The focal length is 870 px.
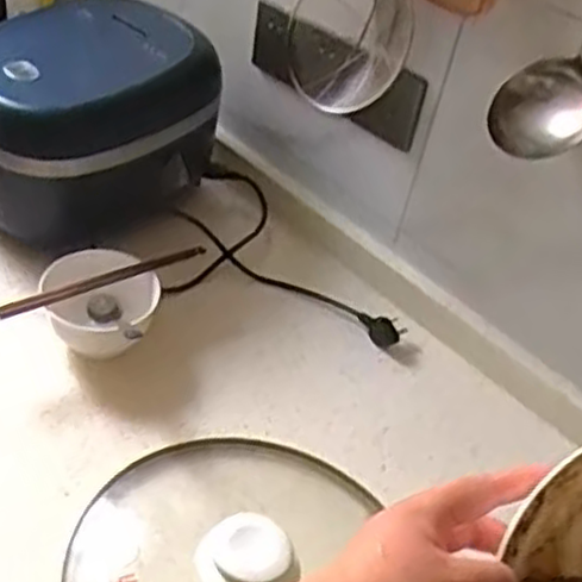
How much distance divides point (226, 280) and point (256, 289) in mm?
37

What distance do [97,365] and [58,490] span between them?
0.156 m

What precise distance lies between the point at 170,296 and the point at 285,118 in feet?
0.925

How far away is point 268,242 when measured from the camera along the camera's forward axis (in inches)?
44.18

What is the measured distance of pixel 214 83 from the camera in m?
1.010

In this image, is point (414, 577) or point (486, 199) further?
point (486, 199)

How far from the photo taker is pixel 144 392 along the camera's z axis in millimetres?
896

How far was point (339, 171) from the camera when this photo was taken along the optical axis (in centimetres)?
106.1

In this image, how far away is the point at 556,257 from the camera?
2.949 ft

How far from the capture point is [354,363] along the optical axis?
38.33 inches

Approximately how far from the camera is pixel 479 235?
3.128 ft

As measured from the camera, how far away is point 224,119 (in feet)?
3.733

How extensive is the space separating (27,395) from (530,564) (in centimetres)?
54.2

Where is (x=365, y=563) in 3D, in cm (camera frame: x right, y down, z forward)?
(3.5, 13.3, 43.5)

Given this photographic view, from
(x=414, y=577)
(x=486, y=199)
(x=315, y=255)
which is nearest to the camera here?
(x=414, y=577)

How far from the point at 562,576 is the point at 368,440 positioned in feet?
1.322

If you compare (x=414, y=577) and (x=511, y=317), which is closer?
(x=414, y=577)

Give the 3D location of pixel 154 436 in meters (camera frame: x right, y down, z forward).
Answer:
(-0.136, 0.144, 0.849)

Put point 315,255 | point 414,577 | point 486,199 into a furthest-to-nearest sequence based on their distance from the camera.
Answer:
point 315,255 → point 486,199 → point 414,577

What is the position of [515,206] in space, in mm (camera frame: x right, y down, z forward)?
(214, -82, 906)

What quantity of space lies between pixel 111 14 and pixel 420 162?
40.1 cm

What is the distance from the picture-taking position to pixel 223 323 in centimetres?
101.4
